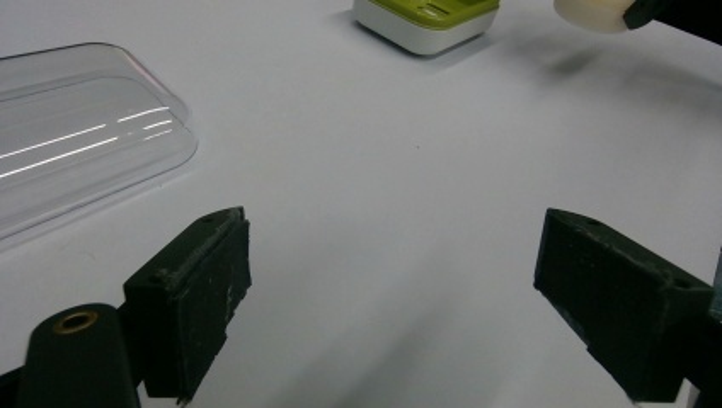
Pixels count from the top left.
Is point column 314, row 269 more remote from the camera than point column 334, row 160?
=> no
Depth of point column 358, row 298 from the viewer in cm? Digits only.
=> 16.5
Distance of point column 319, row 284 from the lens in cm? Digits only.
=> 16.6
